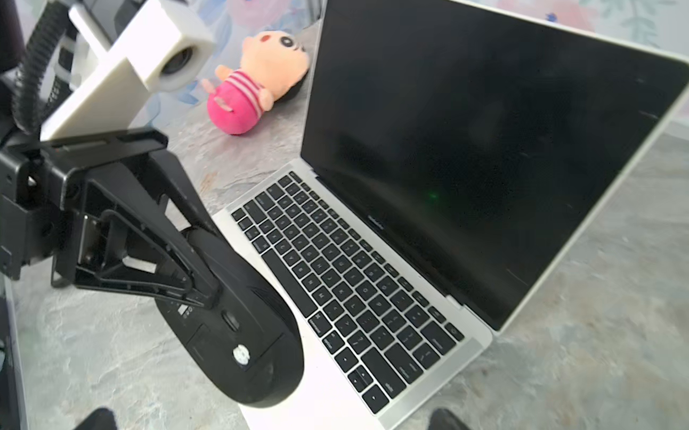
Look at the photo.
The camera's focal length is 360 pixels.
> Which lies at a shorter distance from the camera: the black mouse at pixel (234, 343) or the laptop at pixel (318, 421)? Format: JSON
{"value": "black mouse"}
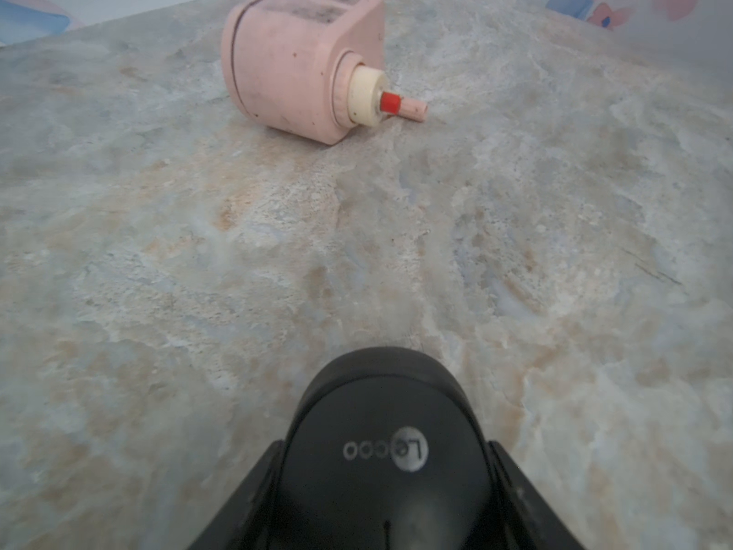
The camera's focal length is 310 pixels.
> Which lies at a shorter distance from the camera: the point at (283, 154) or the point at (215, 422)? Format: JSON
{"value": "point at (215, 422)"}
